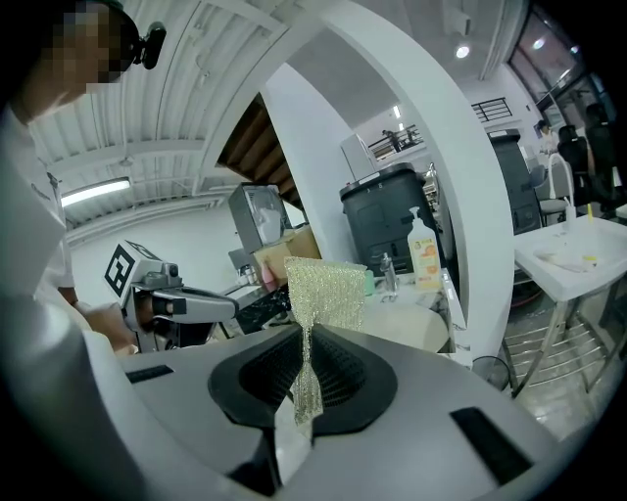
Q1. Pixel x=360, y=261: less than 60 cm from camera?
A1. nope

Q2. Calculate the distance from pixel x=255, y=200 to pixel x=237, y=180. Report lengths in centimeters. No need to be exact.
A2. about 150 cm

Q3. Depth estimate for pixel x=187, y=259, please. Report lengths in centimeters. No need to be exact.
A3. about 237 cm

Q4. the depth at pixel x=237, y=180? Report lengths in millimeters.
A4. about 2665 mm

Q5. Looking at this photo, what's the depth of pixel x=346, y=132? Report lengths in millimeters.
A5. about 2305 mm

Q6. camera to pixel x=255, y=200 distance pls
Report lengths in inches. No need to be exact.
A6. about 67 in

